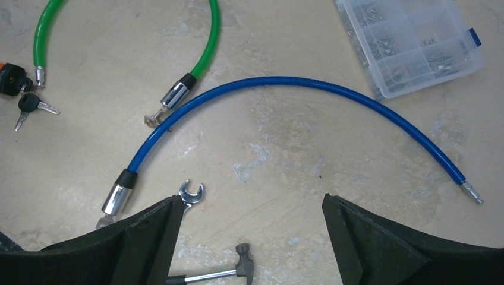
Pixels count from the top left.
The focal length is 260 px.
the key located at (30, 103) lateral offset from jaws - left: 0.33 m
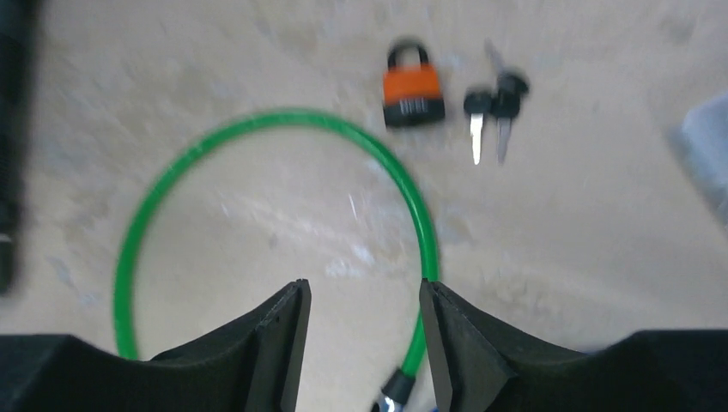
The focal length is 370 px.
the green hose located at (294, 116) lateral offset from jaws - left: 0.06 m
